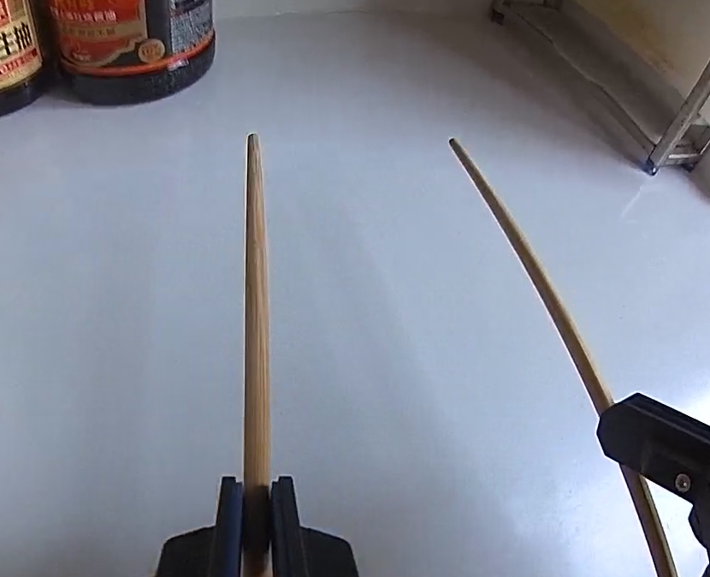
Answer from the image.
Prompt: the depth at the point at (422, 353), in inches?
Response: 8.7

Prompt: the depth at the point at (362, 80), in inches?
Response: 13.2

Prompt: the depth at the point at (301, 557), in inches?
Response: 3.3

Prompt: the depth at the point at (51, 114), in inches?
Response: 10.5

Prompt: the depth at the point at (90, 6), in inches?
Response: 8.7

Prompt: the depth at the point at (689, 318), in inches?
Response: 11.1

